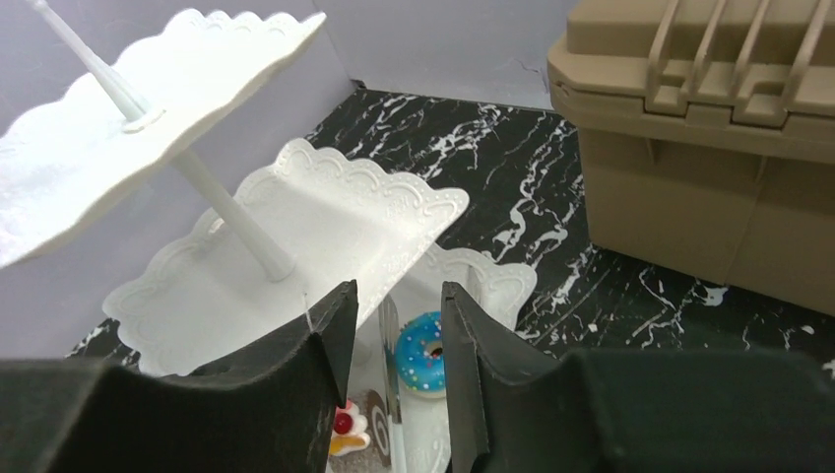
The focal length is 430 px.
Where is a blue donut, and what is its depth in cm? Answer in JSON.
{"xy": [418, 350], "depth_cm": 31.4}
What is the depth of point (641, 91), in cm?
21.6
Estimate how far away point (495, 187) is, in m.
0.469
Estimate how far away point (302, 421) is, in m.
0.082
